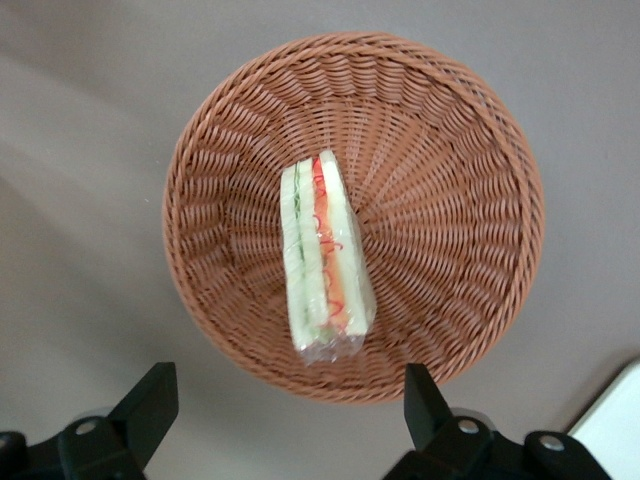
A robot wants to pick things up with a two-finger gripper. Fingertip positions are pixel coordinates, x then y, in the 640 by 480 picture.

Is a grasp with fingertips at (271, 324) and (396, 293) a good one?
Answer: Yes

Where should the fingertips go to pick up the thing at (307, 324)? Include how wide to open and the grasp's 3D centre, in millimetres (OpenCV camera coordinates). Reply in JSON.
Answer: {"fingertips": [[267, 298], [389, 279]], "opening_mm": 85, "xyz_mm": [3, 30, 264]}

